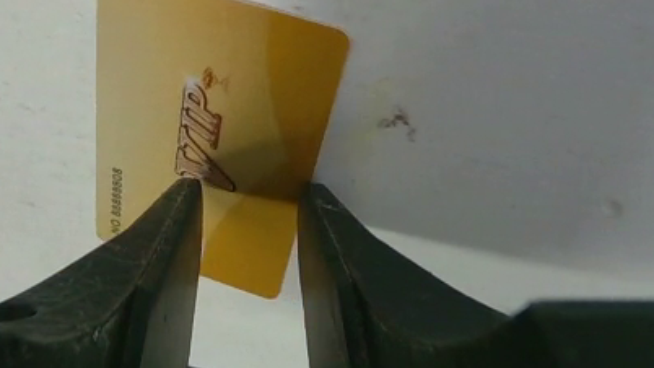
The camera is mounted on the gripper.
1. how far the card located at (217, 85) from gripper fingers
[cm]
Something like 3 centimeters.
